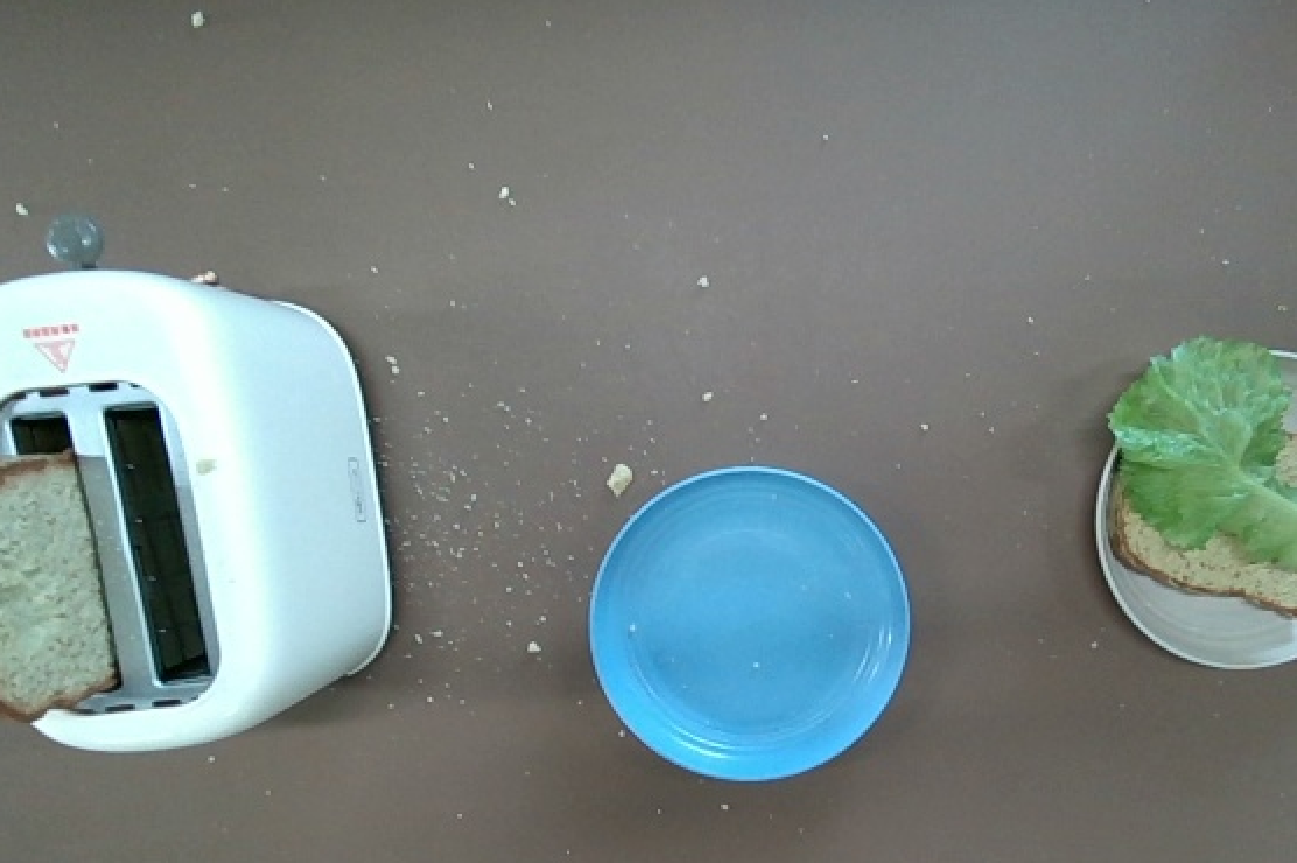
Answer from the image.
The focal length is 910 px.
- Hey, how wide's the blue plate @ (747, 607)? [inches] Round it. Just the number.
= 8
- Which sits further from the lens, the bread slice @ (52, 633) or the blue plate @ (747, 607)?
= blue plate
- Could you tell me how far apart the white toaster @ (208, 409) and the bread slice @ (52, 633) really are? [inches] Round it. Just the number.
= 5
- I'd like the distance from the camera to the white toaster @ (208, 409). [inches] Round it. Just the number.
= 16
